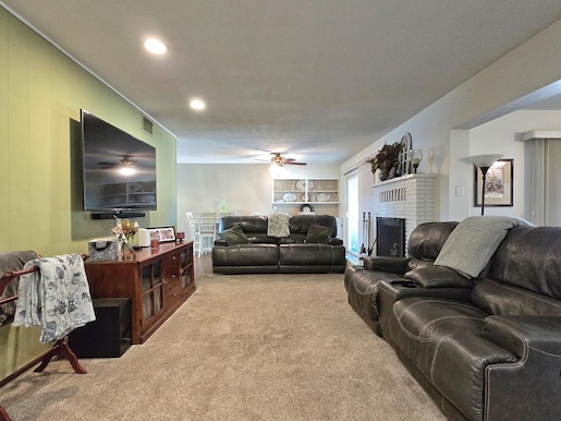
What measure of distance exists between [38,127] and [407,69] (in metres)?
3.16

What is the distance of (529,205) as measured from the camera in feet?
13.7

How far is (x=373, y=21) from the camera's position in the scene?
2159mm

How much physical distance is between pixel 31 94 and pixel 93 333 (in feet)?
5.85

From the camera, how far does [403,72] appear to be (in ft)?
9.84

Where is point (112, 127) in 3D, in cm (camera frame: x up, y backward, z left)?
(82, -302, 167)

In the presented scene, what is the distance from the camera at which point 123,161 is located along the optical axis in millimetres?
3195

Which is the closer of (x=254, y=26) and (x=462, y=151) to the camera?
(x=254, y=26)

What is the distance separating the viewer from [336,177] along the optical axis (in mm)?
9224

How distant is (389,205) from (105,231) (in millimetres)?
4078

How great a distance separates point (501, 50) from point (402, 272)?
211 cm

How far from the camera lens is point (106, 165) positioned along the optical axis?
2.89 m

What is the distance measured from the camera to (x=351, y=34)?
2.32 m

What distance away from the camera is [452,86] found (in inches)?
133

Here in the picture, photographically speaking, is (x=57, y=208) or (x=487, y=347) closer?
(x=487, y=347)

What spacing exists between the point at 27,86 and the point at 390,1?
8.27ft

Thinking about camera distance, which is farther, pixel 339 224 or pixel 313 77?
pixel 339 224

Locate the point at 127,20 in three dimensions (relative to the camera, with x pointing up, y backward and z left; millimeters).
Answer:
(1304, -2102, 1049)

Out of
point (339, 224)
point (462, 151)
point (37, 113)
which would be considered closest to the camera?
point (37, 113)

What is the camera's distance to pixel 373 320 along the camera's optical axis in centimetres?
262

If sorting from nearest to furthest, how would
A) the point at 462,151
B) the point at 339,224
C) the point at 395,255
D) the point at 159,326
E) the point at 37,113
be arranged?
the point at 37,113 < the point at 159,326 < the point at 462,151 < the point at 395,255 < the point at 339,224

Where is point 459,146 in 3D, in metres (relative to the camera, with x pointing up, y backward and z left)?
(0.75, -3.61, -2.10)

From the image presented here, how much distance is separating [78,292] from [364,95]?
338cm
